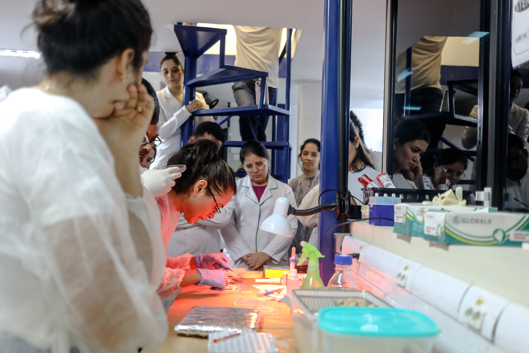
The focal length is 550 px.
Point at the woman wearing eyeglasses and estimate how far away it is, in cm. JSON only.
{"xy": [195, 207], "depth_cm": 189.8}
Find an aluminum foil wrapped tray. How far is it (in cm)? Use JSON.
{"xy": [218, 321], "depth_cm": 134.3}
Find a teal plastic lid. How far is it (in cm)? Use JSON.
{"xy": [376, 322], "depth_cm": 100.1}
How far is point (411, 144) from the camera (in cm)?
218.5
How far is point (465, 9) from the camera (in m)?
1.953
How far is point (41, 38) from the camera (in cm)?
96.3
